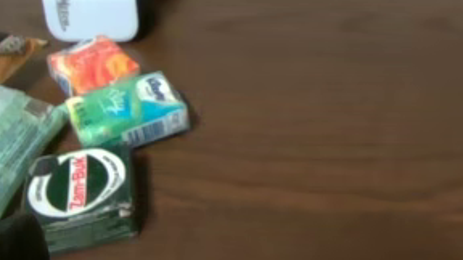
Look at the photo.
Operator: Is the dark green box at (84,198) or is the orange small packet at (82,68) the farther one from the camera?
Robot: The orange small packet
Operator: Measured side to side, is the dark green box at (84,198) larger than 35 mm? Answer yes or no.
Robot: Yes
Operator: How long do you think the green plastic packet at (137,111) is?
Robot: 72 mm
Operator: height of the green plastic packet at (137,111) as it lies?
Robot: 34 mm
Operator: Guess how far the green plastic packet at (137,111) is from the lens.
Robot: 357 mm
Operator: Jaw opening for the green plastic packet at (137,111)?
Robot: 49 mm
